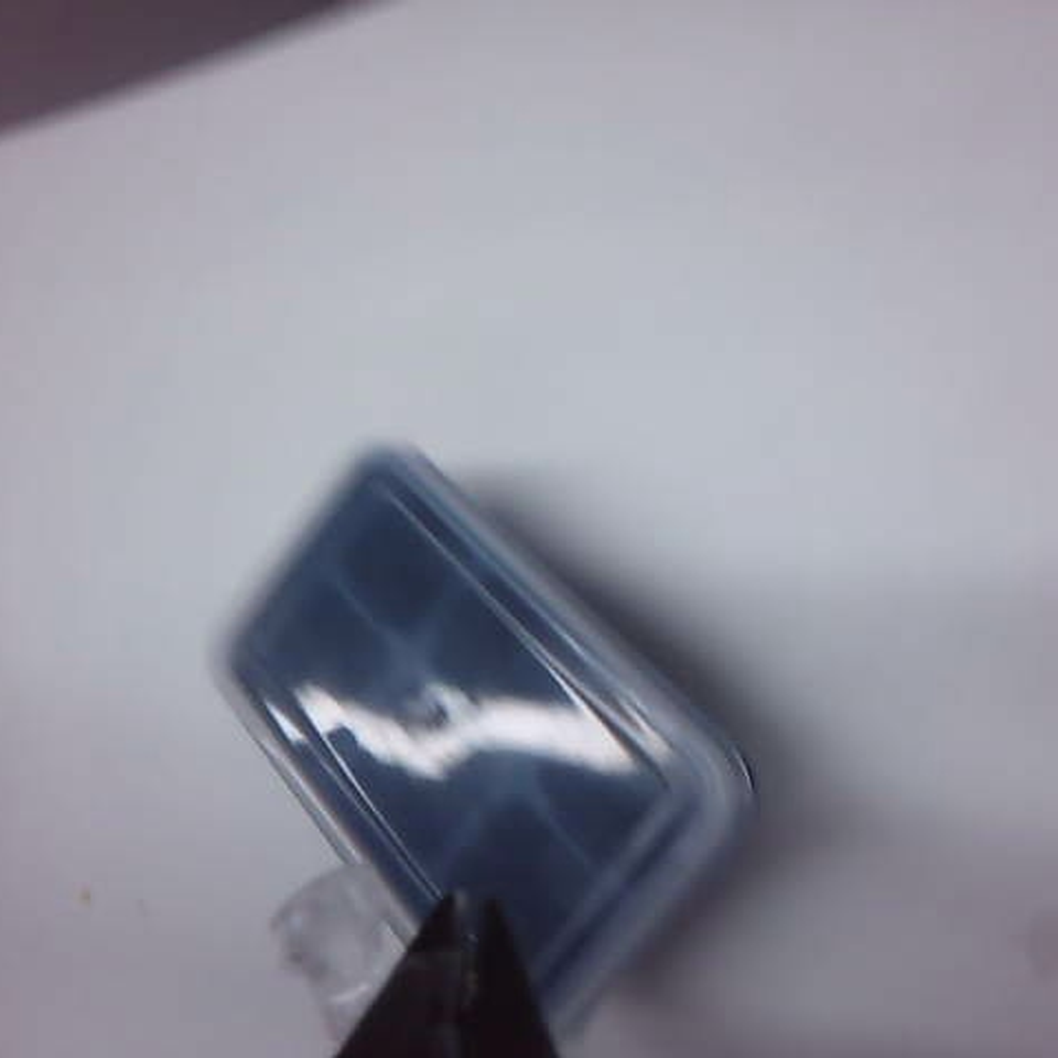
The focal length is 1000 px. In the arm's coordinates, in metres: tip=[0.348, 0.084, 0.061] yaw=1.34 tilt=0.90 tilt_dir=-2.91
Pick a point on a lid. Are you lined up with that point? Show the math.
Lid: at (472, 730)
Spot straight below the gripper: (806, 846)
Gap right in the image ≈ -0.053 m
Gap up in the image ≈ 0.019 m
Image right, in the arm's axes = (cos(yaw), sin(yaw)) = (cos(1.34), sin(1.34)) = (0.229, 0.973)
Image up, in the arm's axes = (-sin(yaw), cos(yaw)) = (-0.973, 0.229)
Move = gap right × image right + gap up × image up = -0.053 × (0.229, 0.973) + 0.019 × (-0.973, 0.229) = (-0.031, -0.047) m
New position = tip + move = (0.348, 0.084) + (-0.031, -0.047) = (0.317, 0.037) m
Length of the move = √((-0.031)² + (-0.047)²) = 0.056 m
Lined up (within 0.02 m)? 0.056 ≥ 0.02, so no
